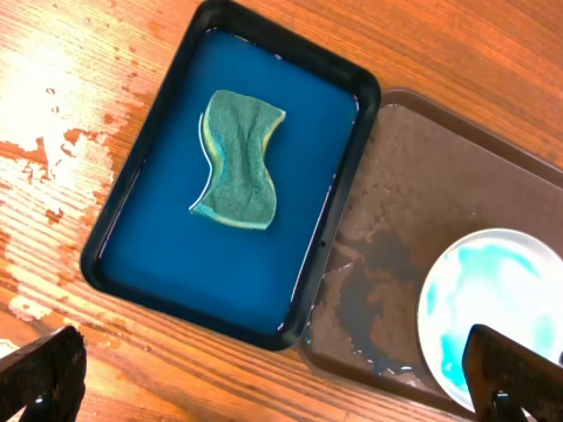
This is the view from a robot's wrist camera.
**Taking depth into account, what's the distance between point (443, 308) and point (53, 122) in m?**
0.411 m.

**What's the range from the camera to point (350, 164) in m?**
0.367 m.

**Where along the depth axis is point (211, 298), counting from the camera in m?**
0.335 m.

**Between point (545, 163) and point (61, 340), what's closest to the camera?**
Point (61, 340).

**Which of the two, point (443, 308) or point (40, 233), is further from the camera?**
Point (443, 308).

